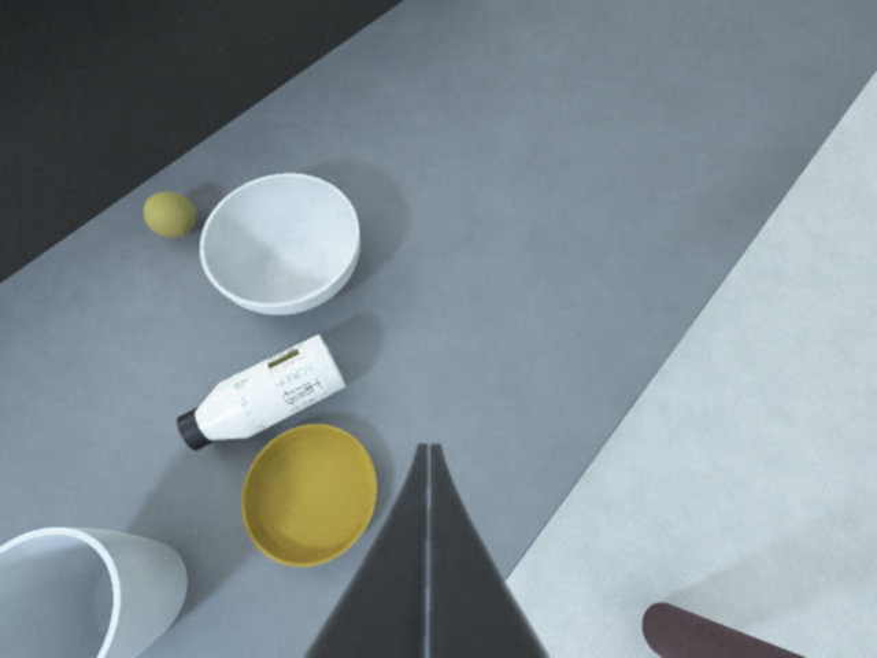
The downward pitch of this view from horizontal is 68°.
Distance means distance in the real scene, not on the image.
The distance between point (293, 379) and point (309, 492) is 3.6 inches.
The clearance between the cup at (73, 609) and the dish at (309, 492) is 1.9 inches.
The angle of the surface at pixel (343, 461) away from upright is 90°.
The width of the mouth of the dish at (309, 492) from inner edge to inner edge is 3.8 inches.
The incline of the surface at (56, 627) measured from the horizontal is 80°.
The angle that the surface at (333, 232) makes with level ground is 41°.
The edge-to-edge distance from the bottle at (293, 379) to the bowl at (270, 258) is 1.0 inches.
